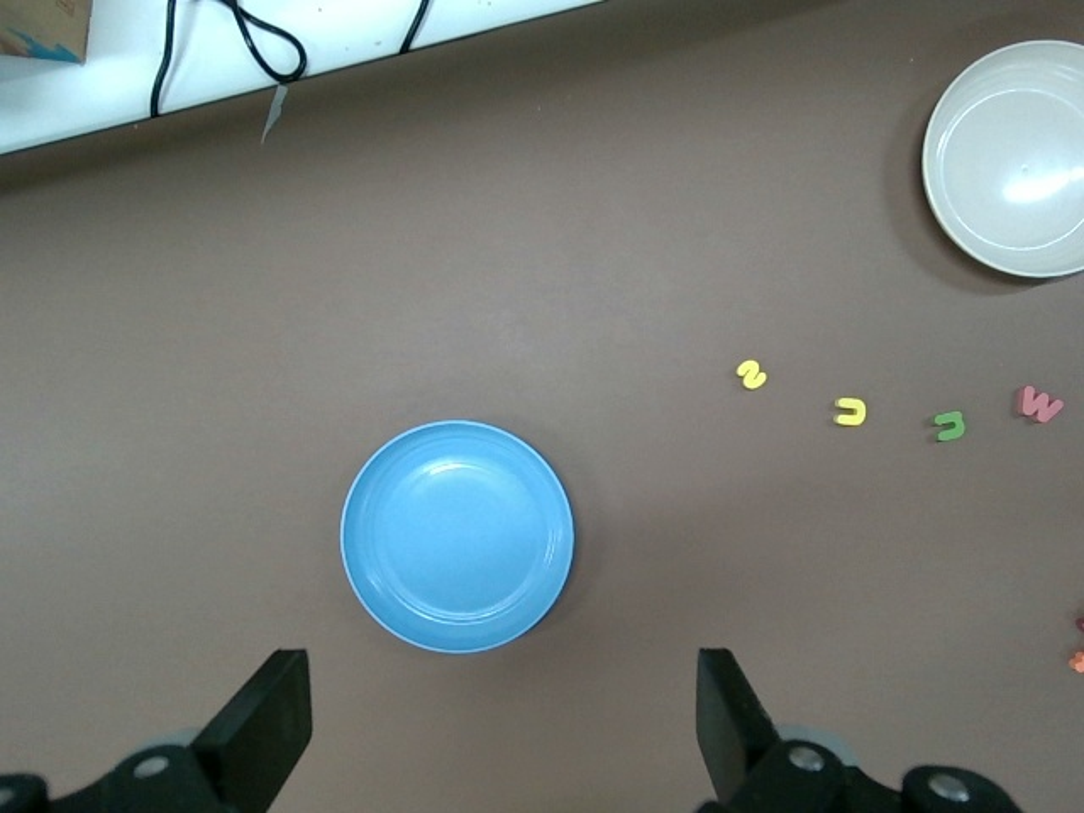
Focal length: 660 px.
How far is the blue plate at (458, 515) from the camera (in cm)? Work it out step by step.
True size ~ 19.8 cm
Opposite edges: (375, 454), (539, 618)
Size in pixels = sqrt((539 - 375)**2 + (618 - 454)**2) = 232 px
Depth = focal length * true size / size in pixels = 660 * 19.8 / 232 = 56.3 cm
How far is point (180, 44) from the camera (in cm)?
58.7
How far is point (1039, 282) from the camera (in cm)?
56.7
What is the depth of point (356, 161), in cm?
58.1
